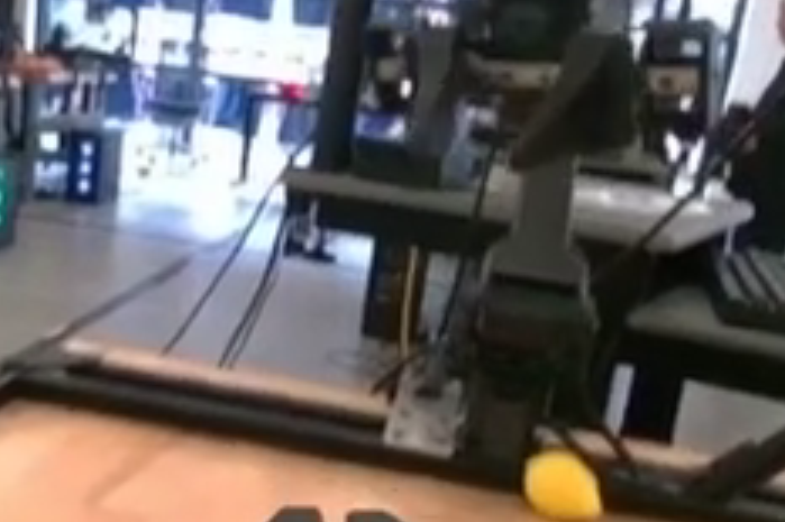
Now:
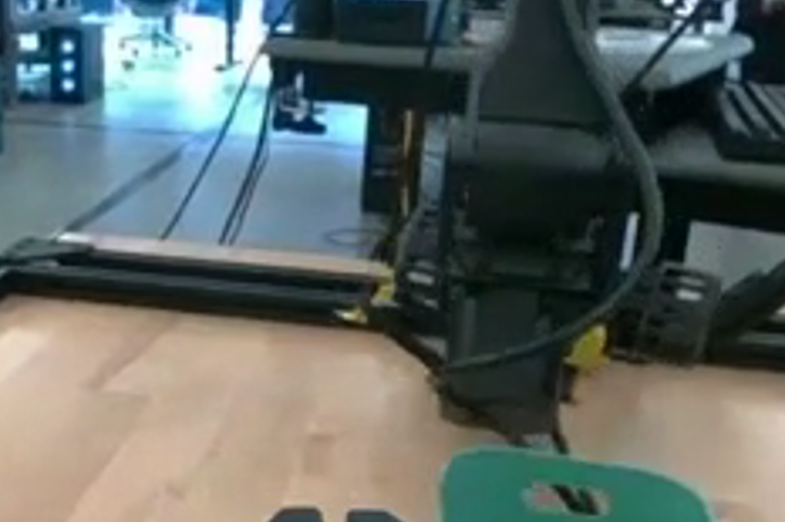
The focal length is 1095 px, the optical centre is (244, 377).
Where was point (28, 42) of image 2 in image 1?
[49, 141]
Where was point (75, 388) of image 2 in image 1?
[72, 502]
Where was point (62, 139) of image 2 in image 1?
[73, 238]
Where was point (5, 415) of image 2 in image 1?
out of view
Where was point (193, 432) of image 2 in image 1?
out of view
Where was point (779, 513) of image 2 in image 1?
out of view
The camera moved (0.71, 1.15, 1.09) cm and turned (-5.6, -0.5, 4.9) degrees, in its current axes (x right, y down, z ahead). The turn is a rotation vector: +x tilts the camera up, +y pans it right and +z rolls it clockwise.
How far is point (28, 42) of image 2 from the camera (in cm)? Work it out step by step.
In image 1: (49, 141)
Lens distortion: small
With the camera's turn undone = (49, 141) rotated by (5.6, 0.5, -4.9) degrees = (29, 45)
Disparity in y = 45 - 42 = 3 px, too small to triangulate
Estimated depth ≈ 490.0 cm
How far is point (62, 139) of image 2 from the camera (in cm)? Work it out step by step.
In image 1: (73, 238)
Lens distortion: small
With the camera's turn undone = (73, 238) rotated by (5.6, 0.5, -4.9) degrees = (64, 143)
Disparity in y = 143 - 139 = 4 px, too small to triangulate
Estimated depth ≈ 486.0 cm
